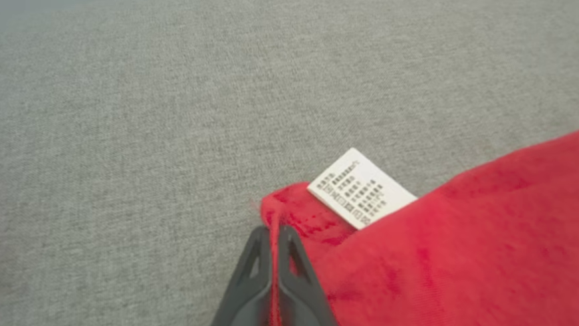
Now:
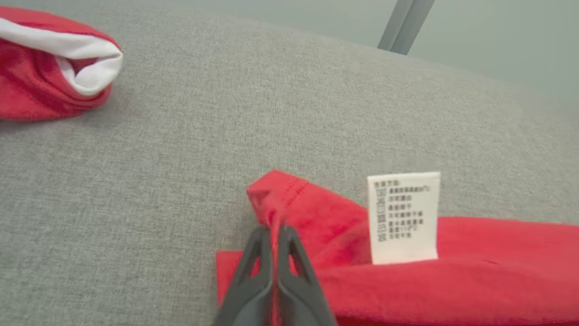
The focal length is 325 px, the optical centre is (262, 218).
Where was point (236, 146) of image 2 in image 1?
[188, 291]
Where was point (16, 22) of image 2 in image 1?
out of view
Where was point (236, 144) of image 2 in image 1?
[186, 287]
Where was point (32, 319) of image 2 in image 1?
out of view
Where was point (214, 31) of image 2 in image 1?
[113, 41]
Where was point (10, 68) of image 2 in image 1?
out of view
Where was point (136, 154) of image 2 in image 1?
out of view
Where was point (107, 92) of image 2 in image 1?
out of view
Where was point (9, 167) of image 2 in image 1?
out of view
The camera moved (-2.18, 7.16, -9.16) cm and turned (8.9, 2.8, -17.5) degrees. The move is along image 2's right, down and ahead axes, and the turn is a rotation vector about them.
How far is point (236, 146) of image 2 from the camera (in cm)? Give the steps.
Match in image 1: (188, 291)
Lens distortion: small
Without the rotation = (188, 291) rotated by (-8.9, -2.8, 17.5) degrees = (140, 317)
Disparity in y = 317 − 146 = 171 px
Pixels from centre = 317 − 218 = 99 px
Depth = (focal length × move down − pixels from centre × move ahead) ÷ disparity = (325 × 7.16 − 99 × (-9.16)) ÷ 171 = (2327 − (-906.84)) ÷ 171 = 3233.84 ÷ 171 = 18.9 cm
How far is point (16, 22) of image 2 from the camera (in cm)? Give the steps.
Match in image 1: out of view, so can't triangulate
Depth ≈ 15.0 cm
